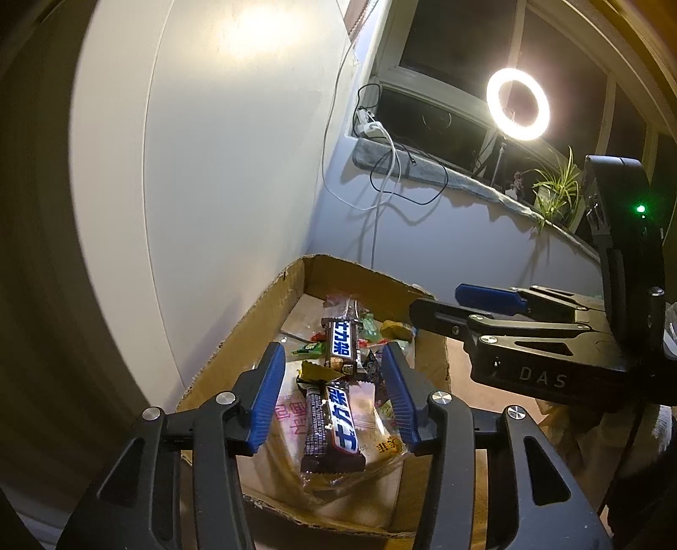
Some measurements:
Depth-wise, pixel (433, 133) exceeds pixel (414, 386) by 109.8 centimetres.
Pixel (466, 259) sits 72.0 centimetres from the camera.
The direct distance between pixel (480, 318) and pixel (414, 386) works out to 5.2 centimetres.
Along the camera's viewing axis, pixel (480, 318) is 10.9 centimetres out.
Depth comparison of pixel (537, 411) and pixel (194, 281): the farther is pixel (537, 411).
